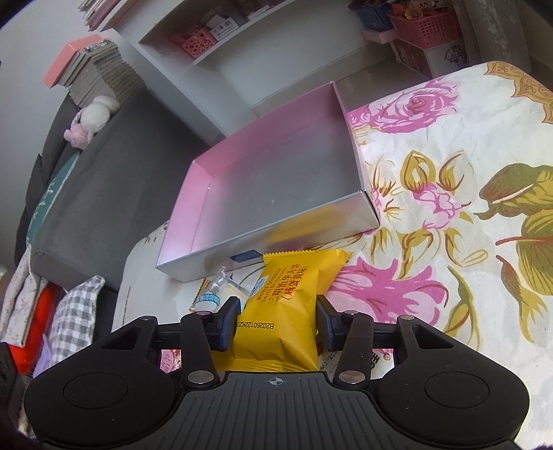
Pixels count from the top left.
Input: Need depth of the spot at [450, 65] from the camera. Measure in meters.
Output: That's 0.552 m.
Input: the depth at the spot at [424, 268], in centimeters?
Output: It's 16.0 cm away.
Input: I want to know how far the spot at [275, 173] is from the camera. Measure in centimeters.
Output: 31.1 cm, roughly.
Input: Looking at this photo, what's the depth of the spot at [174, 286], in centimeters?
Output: Maybe 32.3 cm.
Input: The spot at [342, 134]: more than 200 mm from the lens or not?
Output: Yes.
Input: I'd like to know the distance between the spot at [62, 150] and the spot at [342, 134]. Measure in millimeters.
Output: ~1095 mm
